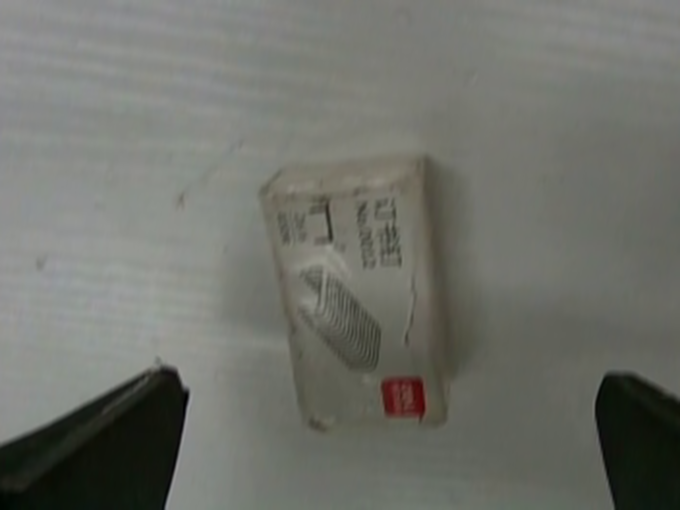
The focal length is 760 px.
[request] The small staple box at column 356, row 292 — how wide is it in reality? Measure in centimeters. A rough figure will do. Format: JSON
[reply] {"value_cm": 3}
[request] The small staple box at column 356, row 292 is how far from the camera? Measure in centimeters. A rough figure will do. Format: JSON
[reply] {"value_cm": 15}
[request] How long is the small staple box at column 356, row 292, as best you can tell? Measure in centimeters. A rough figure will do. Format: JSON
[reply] {"value_cm": 5}
